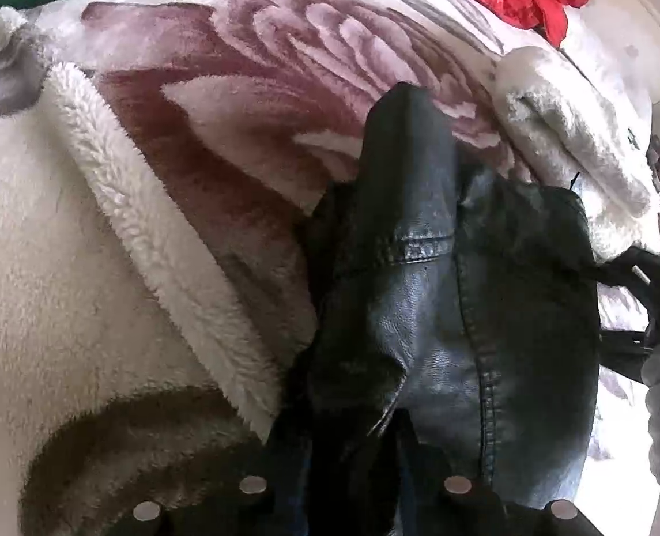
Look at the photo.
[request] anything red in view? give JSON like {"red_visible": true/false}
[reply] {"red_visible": true}
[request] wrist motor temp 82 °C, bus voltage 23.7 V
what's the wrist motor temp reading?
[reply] 82 °C
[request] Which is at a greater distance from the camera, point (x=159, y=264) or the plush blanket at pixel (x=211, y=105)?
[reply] the plush blanket at pixel (x=211, y=105)
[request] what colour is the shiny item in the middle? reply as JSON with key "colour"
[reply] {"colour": "black"}
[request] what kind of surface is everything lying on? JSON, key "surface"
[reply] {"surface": "soft plush bedding with a floral pattern"}
